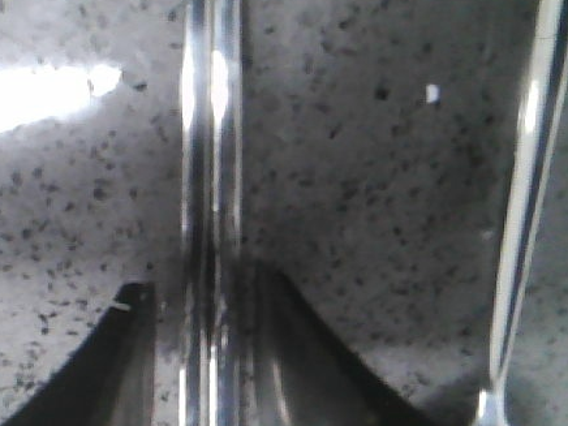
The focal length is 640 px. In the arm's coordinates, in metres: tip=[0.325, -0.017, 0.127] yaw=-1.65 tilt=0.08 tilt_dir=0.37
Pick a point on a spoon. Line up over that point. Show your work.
Spoon: pixel (546, 67)
Spot straight below the gripper: (214, 294)
Offset right in the picture ≈ 0.060 m
Offset up in the picture ≈ 0.044 m
Picture right, in the arm's axes = (cos(yaw), sin(yaw)) = (cos(-1.65), sin(-1.65)) = (-0.079, -0.997)
Picture up, in the arm's axes = (-sin(yaw), cos(yaw)) = (0.997, -0.079)
Move = offset right * picture right + offset up * picture up = 0.060 * (-0.079, -0.997) + 0.044 * (0.997, -0.079) = (0.039, -0.063) m
Goal = tip + move = (0.325, -0.017) + (0.039, -0.063) = (0.364, -0.080) m
Distance to move = sqrt(0.039^2 + (-0.063)^2) = 0.074 m
Lined up before moving (within 0.02 m)? 0.074 >= 0.02, so no
